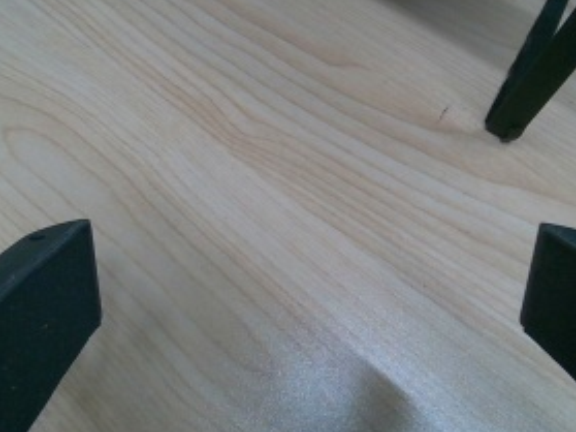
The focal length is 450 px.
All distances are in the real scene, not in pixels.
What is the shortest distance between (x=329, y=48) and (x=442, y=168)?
2.06 inches

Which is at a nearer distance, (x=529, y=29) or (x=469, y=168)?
(x=469, y=168)

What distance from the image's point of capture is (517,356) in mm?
91

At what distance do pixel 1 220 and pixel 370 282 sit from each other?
71mm

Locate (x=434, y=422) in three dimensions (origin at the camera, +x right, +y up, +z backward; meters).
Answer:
(0.025, -0.035, -0.079)

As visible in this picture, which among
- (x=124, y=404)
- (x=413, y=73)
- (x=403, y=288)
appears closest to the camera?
(x=124, y=404)

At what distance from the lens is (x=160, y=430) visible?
67 millimetres

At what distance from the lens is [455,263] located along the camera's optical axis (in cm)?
10.1

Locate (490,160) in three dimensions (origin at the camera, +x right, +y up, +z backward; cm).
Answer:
(5.6, 1.5, -12.6)

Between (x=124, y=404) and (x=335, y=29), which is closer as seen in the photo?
(x=124, y=404)

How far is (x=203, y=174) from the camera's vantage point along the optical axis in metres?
0.10

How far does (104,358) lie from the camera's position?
0.07m

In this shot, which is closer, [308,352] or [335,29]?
[308,352]

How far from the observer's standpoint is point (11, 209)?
0.265 feet

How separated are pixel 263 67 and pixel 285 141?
0.095ft

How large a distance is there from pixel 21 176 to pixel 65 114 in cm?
1.9

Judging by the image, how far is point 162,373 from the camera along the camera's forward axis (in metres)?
0.07

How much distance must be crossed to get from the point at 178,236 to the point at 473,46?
0.441 feet

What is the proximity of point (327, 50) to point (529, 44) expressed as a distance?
85mm

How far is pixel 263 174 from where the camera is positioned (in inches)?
3.99

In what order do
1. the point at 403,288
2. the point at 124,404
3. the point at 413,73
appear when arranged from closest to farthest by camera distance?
the point at 124,404 → the point at 403,288 → the point at 413,73

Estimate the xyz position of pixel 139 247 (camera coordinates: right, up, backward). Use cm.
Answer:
(-2.8, -0.6, -8.3)

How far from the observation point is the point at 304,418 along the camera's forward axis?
7.3 centimetres
